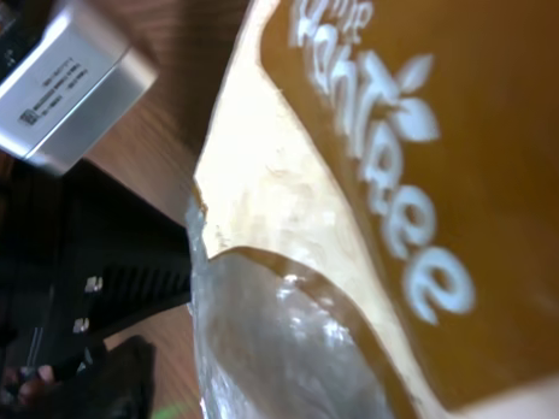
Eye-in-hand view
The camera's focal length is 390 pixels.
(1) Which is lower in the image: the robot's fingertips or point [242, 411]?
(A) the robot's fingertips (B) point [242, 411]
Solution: (B) point [242, 411]
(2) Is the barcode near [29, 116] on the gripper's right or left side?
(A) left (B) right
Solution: (A) left
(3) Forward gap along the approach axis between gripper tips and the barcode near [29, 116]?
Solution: 2.6 centimeters.
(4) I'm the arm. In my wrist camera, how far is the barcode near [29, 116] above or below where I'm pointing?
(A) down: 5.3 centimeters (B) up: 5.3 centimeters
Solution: (B) up: 5.3 centimeters
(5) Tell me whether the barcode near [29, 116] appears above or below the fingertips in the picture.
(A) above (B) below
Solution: (A) above
